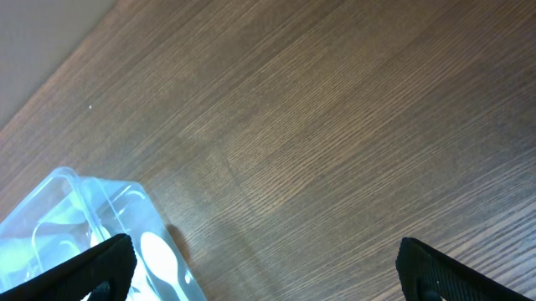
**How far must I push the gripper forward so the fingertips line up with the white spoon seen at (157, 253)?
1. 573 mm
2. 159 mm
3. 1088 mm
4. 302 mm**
2

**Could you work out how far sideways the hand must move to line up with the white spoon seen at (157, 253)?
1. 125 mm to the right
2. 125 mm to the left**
2

